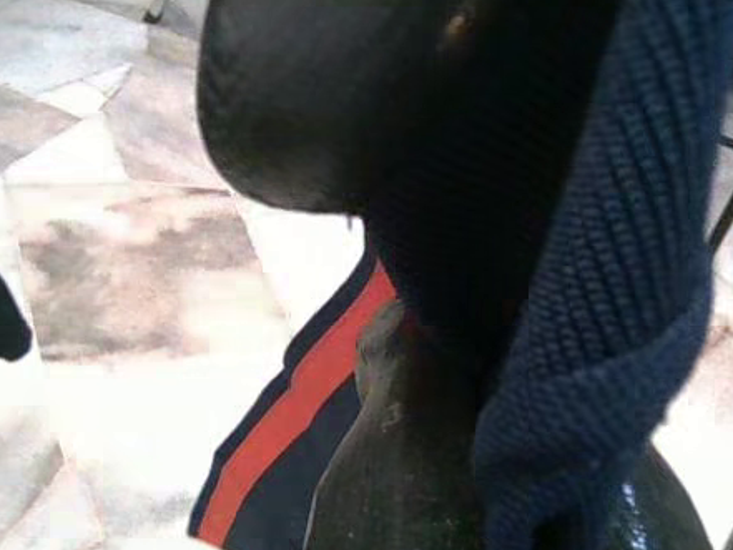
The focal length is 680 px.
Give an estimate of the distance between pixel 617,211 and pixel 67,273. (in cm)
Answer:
About 104.2 cm apart.
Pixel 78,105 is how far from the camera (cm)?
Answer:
Looks like 121.2 cm.
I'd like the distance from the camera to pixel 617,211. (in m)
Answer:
That's 0.060 m.
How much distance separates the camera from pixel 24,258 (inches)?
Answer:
Around 40.0 in.
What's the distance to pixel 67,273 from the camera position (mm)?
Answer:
Maybe 1000 mm.
